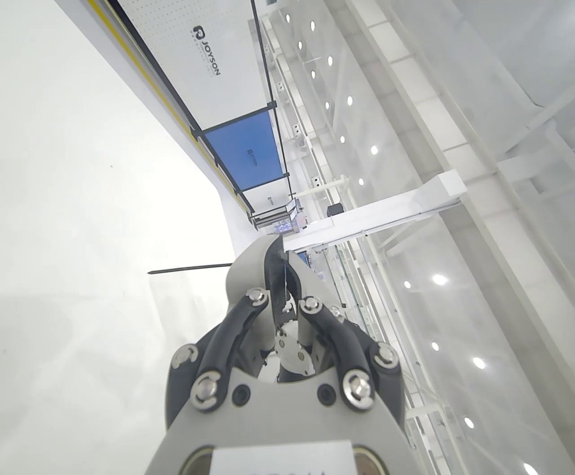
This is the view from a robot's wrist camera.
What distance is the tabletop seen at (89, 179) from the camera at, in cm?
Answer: 22.9 cm.
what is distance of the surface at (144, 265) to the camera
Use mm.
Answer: 276 mm.
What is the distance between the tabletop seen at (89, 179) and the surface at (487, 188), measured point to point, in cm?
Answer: 353.7 cm.
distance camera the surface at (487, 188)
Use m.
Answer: 2.420 m.
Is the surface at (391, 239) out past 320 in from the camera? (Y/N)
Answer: N.
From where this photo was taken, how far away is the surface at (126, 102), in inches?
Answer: 13.0 in.
